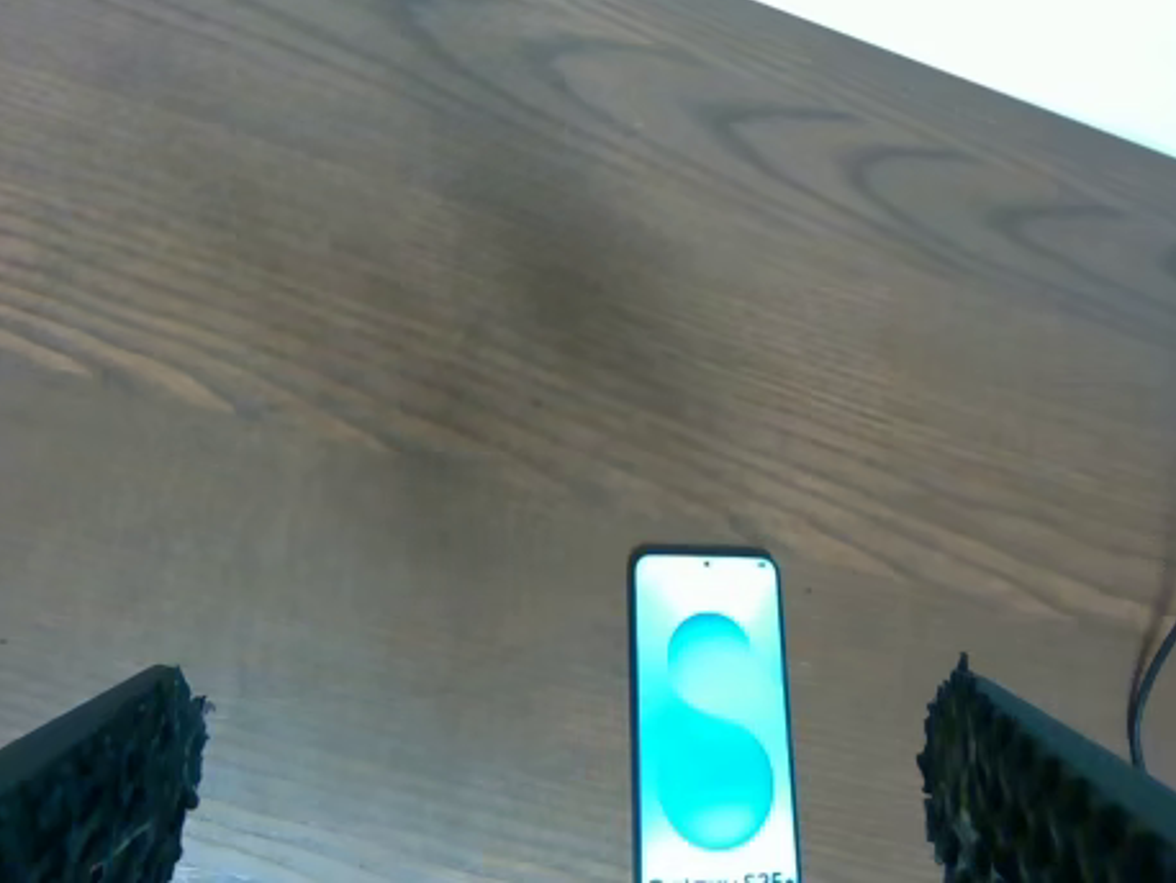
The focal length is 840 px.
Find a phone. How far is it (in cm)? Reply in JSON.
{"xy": [715, 817], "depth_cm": 36.7}
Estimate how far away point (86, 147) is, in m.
0.395
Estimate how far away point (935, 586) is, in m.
0.435
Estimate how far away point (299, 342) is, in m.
0.391
